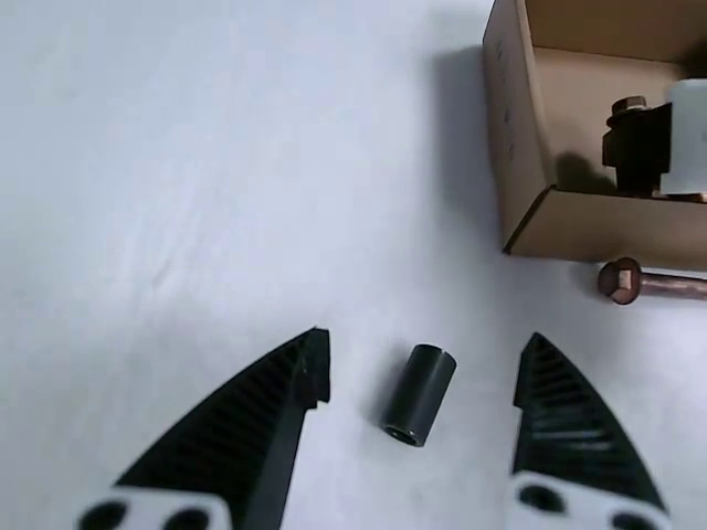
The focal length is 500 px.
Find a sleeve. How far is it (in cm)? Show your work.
Pixel: (420, 393)
Opposite edges: (398, 384), (441, 404)
Apparent size = √((441 − 398)² + (404 − 384)²) = 47 px
True size ≈ 1.7 cm
Distance from the camera = focal length × true size / apparent size = 500 × 1.7 / 47 = 18.1 cm
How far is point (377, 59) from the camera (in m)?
0.28
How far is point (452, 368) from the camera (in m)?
0.19
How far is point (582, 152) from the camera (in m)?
0.26
